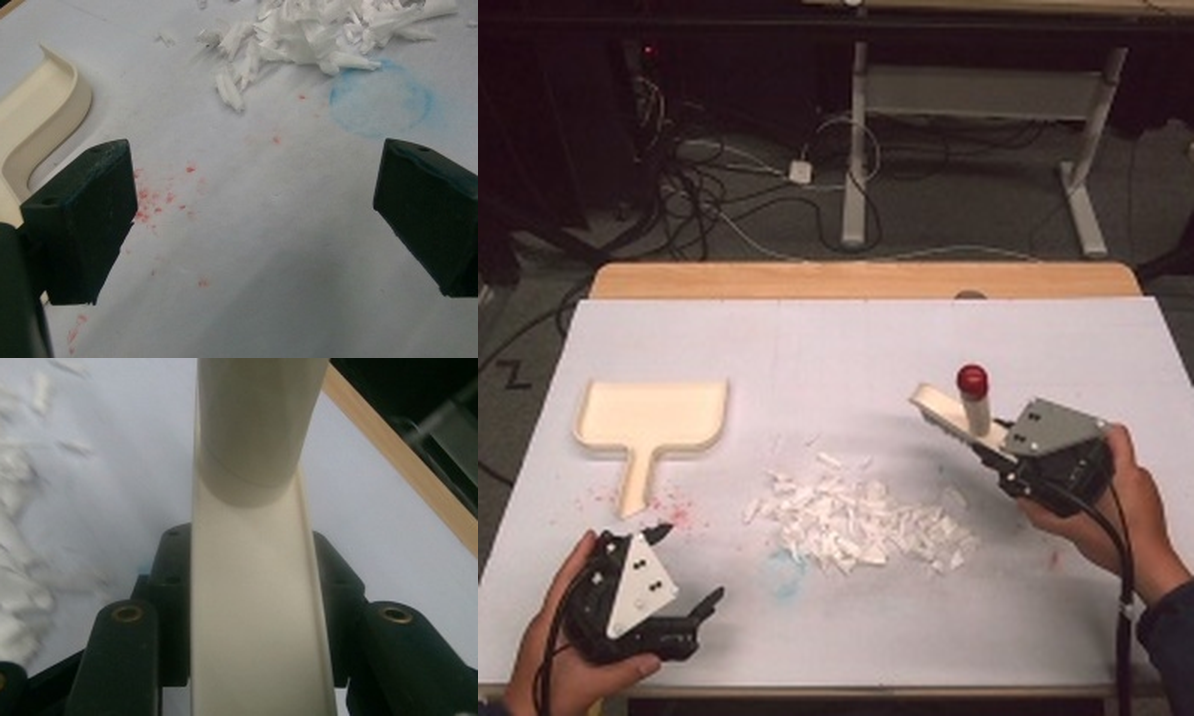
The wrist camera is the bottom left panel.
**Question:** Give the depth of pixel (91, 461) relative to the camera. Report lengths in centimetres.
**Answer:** Around 21.1cm.

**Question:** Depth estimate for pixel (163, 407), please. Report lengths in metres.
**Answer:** The depth is 0.262m.

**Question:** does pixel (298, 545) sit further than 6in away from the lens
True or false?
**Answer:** False

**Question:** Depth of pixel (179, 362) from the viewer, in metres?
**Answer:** It's roughly 0.296m from the lens.

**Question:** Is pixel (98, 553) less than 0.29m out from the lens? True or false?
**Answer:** True

